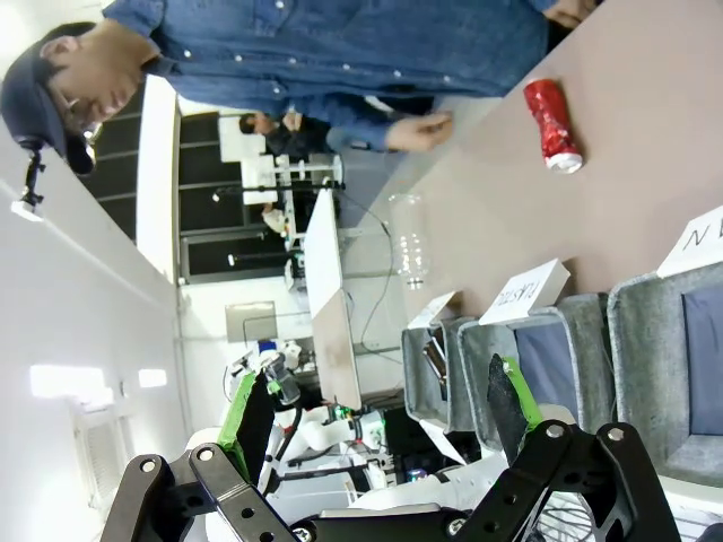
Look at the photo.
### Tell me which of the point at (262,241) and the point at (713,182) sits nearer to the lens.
point at (713,182)

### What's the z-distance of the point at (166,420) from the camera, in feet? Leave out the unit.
12.3

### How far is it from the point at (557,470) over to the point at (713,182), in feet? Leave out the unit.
1.3

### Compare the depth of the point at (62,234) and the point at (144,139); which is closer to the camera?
point at (62,234)

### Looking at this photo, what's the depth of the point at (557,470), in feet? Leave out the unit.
0.3

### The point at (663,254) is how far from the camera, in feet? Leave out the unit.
1.2

